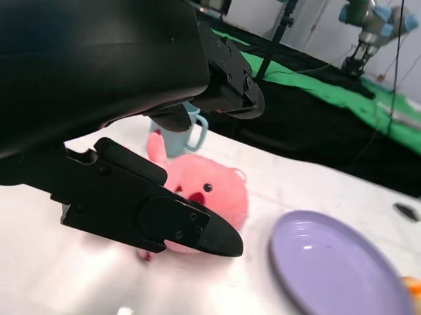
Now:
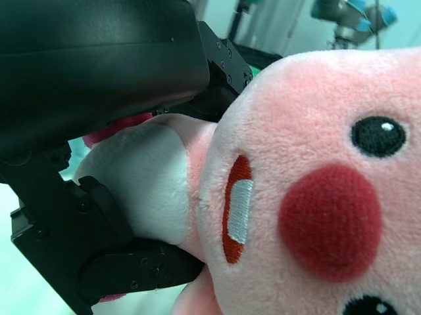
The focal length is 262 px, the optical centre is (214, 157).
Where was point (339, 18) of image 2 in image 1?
[365, 24]
